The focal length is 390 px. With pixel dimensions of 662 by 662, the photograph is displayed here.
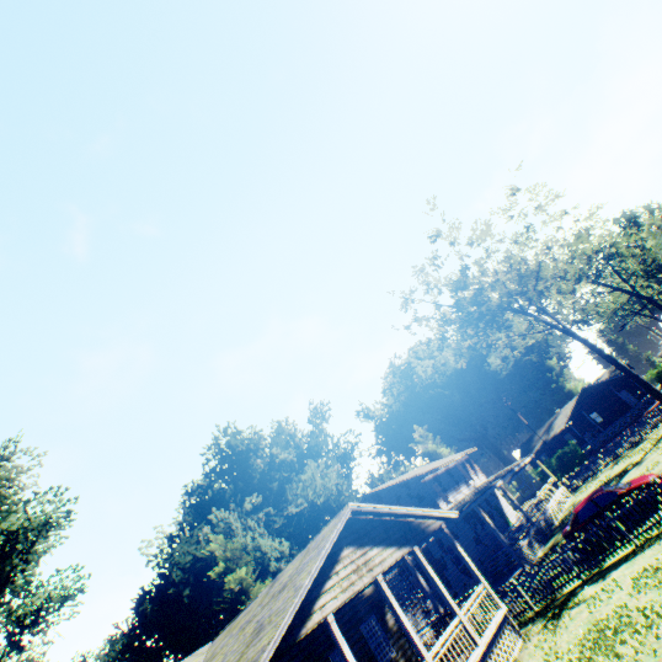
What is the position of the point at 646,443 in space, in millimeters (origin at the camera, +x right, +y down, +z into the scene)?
(23959, 8534, 29250)

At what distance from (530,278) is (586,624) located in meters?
25.4

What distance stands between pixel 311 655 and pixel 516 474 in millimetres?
59861

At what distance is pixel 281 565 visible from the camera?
40.6 meters

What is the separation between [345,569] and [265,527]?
3478cm

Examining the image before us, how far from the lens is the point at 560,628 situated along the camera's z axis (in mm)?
13100

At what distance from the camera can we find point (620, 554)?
48.0 ft

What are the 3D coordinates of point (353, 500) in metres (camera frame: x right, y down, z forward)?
(2.85, 20.22, 47.88)

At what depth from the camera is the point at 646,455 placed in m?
25.9

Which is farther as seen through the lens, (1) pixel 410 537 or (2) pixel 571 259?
(2) pixel 571 259

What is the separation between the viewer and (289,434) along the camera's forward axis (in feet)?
184

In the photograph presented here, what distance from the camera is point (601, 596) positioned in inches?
506

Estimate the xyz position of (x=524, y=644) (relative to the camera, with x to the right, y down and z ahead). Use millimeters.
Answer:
(6925, 11123, 14191)

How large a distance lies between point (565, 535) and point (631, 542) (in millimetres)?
3561

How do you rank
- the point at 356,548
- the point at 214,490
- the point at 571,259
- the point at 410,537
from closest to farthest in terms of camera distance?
1. the point at 356,548
2. the point at 410,537
3. the point at 214,490
4. the point at 571,259

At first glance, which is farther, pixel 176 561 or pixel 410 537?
pixel 176 561

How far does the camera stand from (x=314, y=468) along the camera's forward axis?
4330 cm

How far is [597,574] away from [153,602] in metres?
43.0

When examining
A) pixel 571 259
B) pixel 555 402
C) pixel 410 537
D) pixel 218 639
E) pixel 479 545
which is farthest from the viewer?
pixel 555 402

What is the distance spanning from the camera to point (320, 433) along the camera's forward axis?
170ft

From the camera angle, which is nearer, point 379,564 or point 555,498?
point 379,564

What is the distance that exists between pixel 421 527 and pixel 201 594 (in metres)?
31.9

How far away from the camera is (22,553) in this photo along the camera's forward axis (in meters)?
31.9
